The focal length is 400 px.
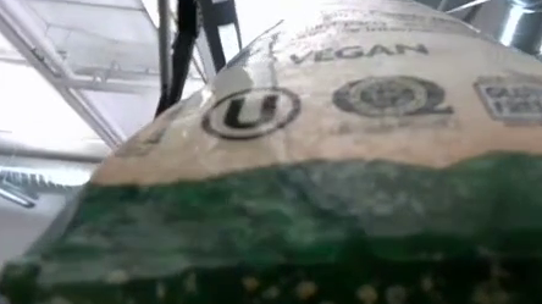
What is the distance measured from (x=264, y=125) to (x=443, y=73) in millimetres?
37

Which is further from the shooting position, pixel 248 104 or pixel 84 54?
pixel 84 54

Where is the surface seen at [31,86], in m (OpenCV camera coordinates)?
(-2.071, -0.567, 3.689)

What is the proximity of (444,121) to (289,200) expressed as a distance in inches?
1.16

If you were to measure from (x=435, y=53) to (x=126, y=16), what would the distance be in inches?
124.98

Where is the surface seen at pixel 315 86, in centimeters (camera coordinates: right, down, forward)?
(0.9, -1.3, 7.8)

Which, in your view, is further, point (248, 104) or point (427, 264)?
point (248, 104)

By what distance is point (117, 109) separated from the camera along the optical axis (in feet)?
12.26

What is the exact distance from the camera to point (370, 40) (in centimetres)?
9.2

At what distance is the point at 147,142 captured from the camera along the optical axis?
3.07 inches

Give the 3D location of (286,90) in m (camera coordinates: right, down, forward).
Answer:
(0.003, -0.012, 0.079)

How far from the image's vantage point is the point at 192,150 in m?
0.07

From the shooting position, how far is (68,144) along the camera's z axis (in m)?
4.53

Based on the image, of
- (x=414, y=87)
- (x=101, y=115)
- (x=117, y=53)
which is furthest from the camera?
(x=101, y=115)

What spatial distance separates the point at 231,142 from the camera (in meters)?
0.07

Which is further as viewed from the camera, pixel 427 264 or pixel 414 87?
pixel 414 87

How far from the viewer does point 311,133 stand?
6.7cm

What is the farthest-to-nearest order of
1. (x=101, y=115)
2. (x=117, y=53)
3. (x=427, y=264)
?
(x=101, y=115) > (x=117, y=53) > (x=427, y=264)

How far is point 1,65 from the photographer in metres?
3.46

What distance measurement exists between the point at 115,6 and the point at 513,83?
316.4 centimetres

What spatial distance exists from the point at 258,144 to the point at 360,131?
18 millimetres

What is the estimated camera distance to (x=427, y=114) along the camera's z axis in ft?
0.22
